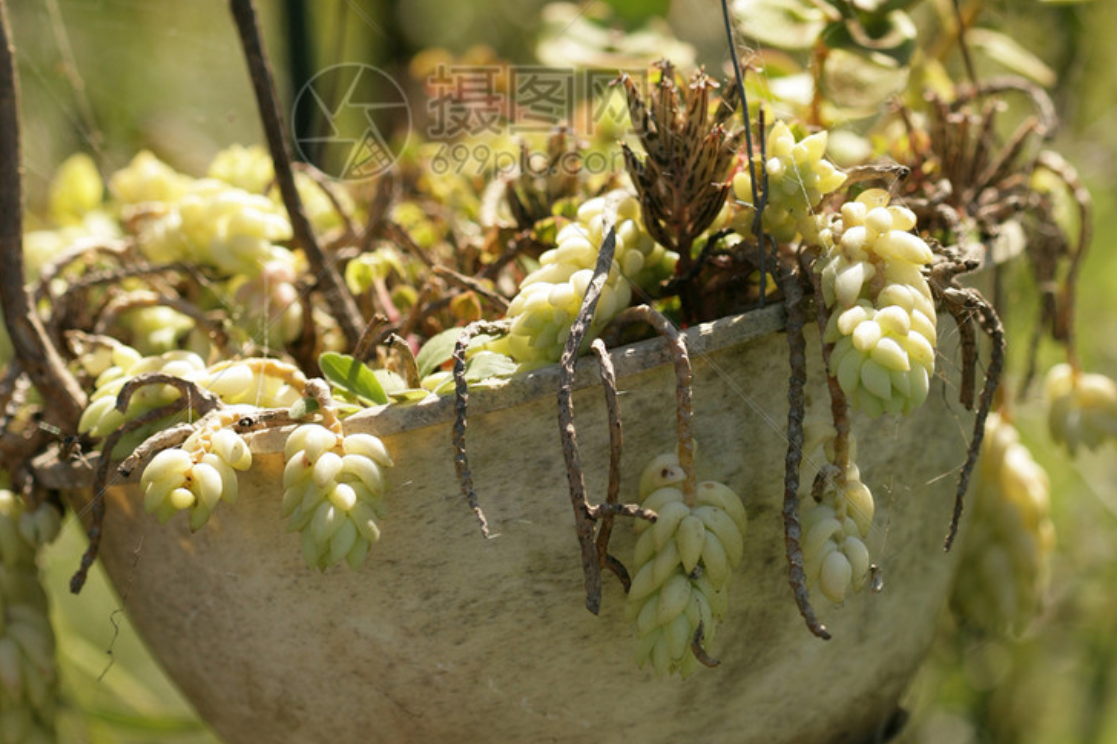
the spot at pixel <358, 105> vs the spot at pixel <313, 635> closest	The spot at pixel <313, 635>.
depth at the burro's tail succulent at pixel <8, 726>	0.690 m.
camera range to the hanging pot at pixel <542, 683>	0.635 m.
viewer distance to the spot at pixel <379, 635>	0.635 m.
